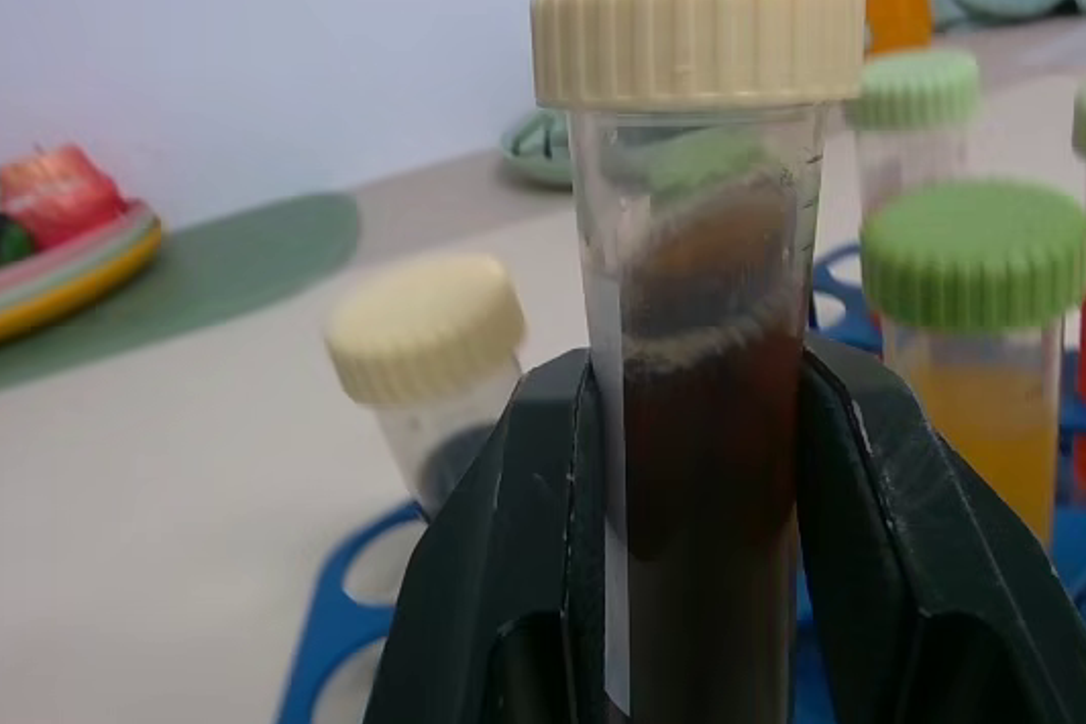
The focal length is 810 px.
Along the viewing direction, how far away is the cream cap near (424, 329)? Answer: About 13.7 cm from the camera.
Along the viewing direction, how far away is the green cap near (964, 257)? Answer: About 12.2 cm from the camera.
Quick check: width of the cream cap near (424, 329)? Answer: Looks like 3.3 cm.
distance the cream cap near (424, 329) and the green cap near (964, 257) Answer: The distance is about 8.7 cm.
